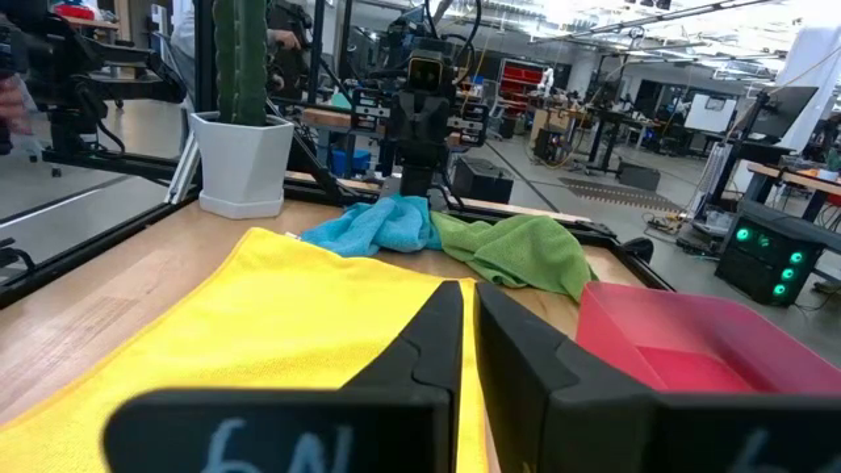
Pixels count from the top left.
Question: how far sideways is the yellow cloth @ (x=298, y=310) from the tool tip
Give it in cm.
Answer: left 13.4 centimetres

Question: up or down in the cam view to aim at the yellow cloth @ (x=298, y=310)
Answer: down

